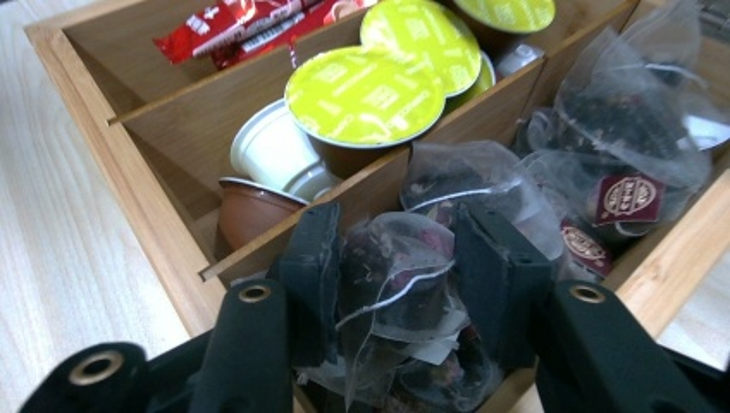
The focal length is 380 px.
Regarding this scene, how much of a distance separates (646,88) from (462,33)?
7.3 cm

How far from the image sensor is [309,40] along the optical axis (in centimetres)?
15.0

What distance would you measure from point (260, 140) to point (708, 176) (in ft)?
0.500

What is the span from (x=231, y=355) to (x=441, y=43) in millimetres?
145

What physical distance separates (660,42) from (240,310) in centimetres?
18.0

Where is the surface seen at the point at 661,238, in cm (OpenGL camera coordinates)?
(8.1, -0.9, -10.1)

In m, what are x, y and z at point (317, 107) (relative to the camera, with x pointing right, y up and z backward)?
(-0.015, 0.031, -0.117)

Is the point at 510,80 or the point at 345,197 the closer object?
the point at 345,197

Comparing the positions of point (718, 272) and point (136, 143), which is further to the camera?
point (718, 272)

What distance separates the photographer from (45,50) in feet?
0.475

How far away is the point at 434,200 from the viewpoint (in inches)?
4.88

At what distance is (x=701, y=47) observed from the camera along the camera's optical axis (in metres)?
0.156

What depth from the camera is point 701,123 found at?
0.143 m

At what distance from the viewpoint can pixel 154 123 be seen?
131 mm

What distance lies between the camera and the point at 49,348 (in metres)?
0.156

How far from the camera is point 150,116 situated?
129mm

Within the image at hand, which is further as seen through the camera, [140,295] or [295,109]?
[140,295]

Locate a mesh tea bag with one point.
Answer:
(391, 291)
